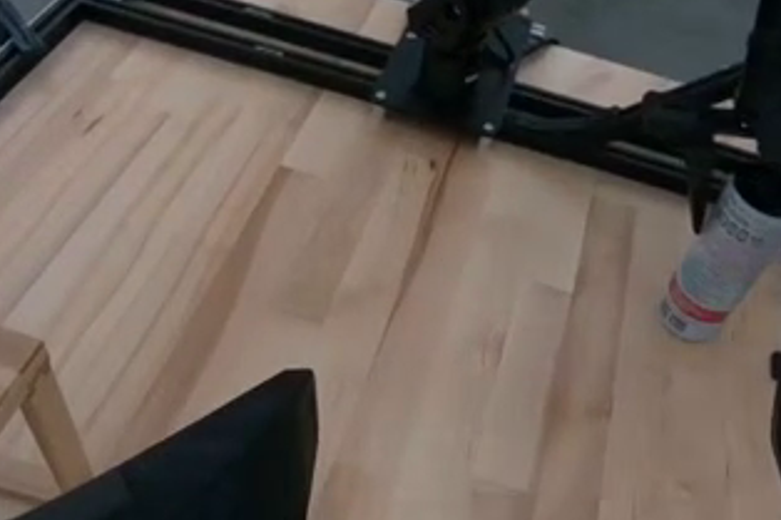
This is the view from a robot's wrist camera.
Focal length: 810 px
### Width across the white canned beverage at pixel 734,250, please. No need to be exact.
about 56 millimetres

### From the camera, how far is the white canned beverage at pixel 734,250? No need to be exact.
about 607 millimetres

